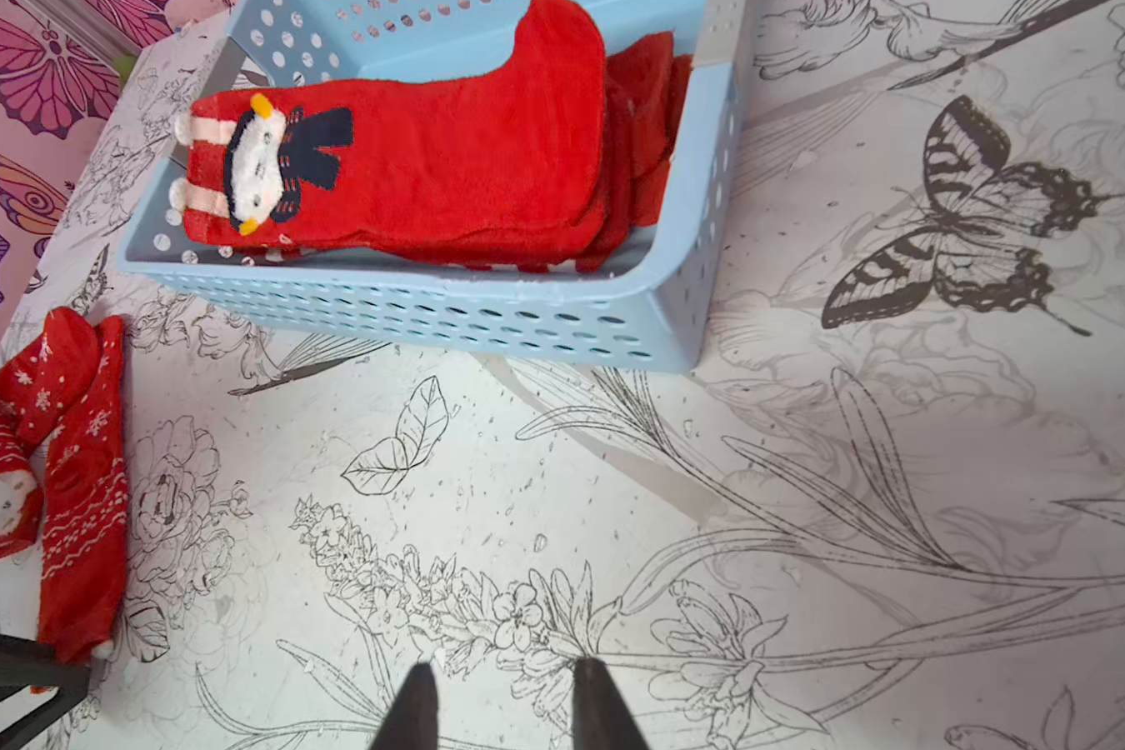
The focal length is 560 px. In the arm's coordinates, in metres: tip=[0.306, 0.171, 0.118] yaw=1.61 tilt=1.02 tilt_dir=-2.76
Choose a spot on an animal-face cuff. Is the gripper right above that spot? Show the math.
Animal-face cuff: at (257, 168)
Where the gripper would land: (666, 689)
Gap right in the image ≈ -0.172 m
Gap up in the image ≈ 0.230 m
Image right, in the arm's axes = (cos(yaw), sin(yaw)) = (cos(1.61), sin(1.61)) = (-0.039, 0.999)
Image up, in the arm's axes = (-sin(yaw), cos(yaw)) = (-0.999, -0.039)
Move = gap right · image right + gap up · image up = -0.172 · (-0.039, 0.999) + 0.230 · (-0.999, -0.039) = (-0.223, -0.181) m
New position = tip + move = (0.306, 0.171) + (-0.223, -0.181) = (0.083, -0.010) m
Distance to move = √((-0.223)² + (-0.181)²) = 0.287 m
Lined up (within 0.02 m)? 0.287 ≥ 0.02, so no
